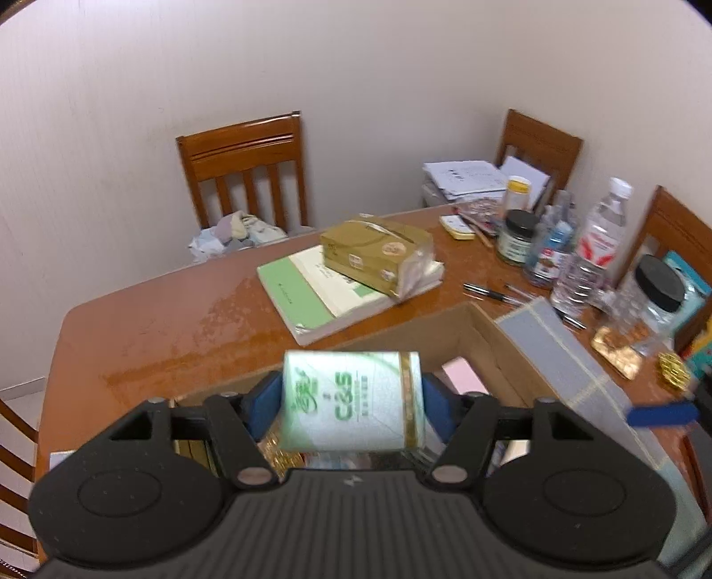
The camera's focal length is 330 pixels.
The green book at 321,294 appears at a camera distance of 0.447 m.
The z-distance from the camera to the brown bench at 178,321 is 0.443 m.
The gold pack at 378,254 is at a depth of 0.410 m.
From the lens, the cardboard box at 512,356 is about 0.270 m away.
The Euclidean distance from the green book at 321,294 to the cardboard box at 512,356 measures 0.263 m.
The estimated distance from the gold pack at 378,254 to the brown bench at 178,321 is 0.304 m.
